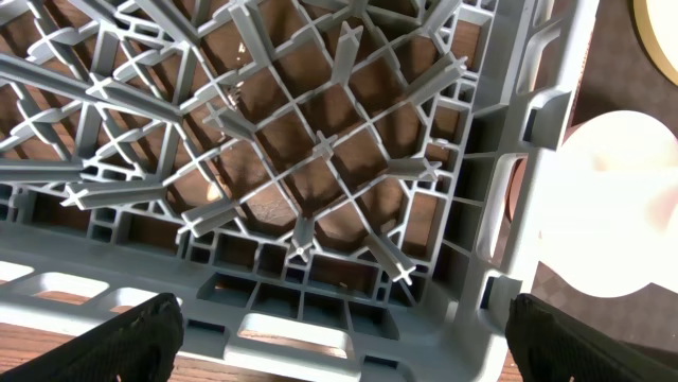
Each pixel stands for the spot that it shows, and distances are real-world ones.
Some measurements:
(1) distance from the spot at [385, 41] to the spot at [595, 65]? A rough figure will do.
Solution: About 7 inches.
(2) Estimate how far the spot at [332, 21] lies from the spot at [333, 139] in the physical scene. A rough figure will do.
Solution: About 3 inches.
(3) What's the range from the camera to the spot at [595, 65]? A rough figure will do.
Solution: About 10 inches.
